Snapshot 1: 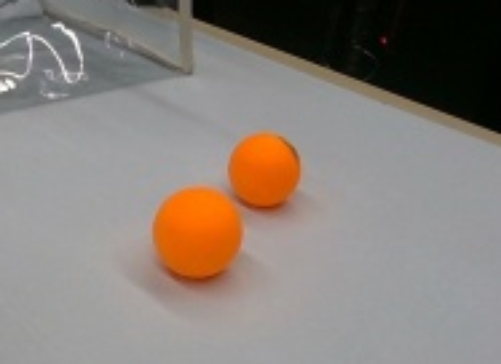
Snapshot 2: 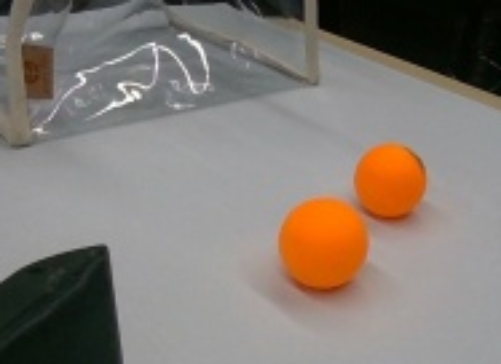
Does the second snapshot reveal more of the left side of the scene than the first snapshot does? Yes.
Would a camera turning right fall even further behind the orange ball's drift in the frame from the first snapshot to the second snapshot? No.
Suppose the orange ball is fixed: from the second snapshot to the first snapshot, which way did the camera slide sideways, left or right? Right.
